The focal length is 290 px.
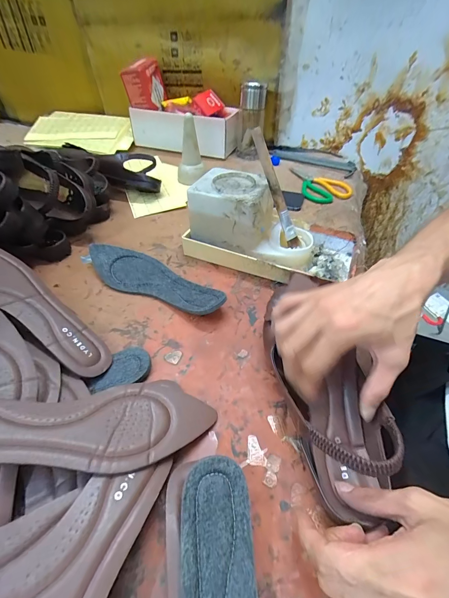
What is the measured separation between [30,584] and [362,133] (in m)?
1.016

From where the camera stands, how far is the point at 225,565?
209mm

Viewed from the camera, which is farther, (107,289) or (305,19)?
(305,19)

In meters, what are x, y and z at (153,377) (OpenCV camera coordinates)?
(-0.084, 0.093, 0.344)

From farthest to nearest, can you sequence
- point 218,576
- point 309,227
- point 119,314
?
1. point 309,227
2. point 119,314
3. point 218,576

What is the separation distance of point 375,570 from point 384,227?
0.972 meters

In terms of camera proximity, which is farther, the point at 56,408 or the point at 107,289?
the point at 107,289

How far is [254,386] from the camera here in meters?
0.337

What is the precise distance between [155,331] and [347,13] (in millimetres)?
833

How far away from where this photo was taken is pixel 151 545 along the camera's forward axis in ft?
0.779

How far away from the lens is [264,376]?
34.5 cm

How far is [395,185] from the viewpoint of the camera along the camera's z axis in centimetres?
85.8

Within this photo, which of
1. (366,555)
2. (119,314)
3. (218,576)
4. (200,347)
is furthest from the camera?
(119,314)

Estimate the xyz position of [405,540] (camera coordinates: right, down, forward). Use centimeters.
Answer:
(11.1, 14.8, 17.7)

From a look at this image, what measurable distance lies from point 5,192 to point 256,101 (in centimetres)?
64.8

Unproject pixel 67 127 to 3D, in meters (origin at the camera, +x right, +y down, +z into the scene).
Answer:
(-0.472, -0.518, 0.868)

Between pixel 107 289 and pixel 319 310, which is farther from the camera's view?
pixel 107 289

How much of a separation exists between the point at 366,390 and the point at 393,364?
0.110ft

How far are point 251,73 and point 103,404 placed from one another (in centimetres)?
90.4

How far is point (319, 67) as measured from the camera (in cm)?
73.8

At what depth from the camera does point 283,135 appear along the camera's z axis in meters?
0.842

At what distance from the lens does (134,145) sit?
0.838m

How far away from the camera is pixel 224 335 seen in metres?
0.387
